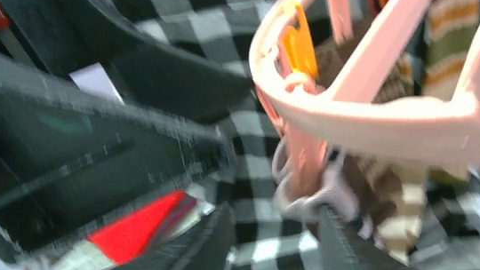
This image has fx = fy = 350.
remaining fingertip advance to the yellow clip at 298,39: 6 inches
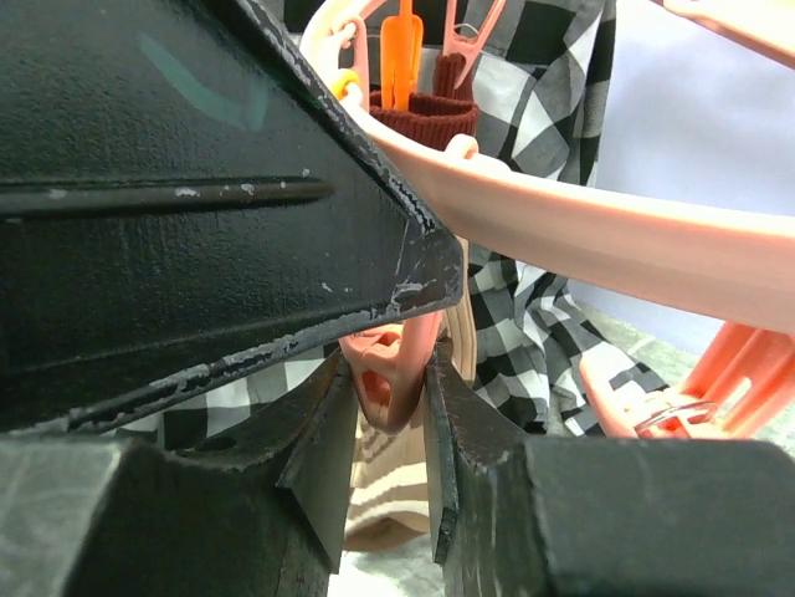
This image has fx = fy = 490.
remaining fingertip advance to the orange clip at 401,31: 6 inches
